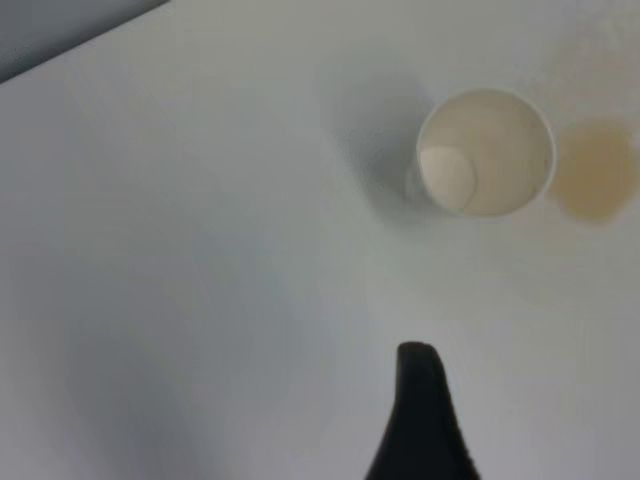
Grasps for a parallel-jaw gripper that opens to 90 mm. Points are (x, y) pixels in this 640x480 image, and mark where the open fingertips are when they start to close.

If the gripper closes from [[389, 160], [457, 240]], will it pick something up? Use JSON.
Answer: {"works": false, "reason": "blocked"}

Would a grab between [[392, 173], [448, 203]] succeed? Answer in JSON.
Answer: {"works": false, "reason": "finger_hits_object"}

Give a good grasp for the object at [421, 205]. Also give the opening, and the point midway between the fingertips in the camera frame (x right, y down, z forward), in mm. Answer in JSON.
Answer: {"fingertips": [[407, 205], [435, 183]], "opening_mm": 28, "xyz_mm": [74, -42, 480]}

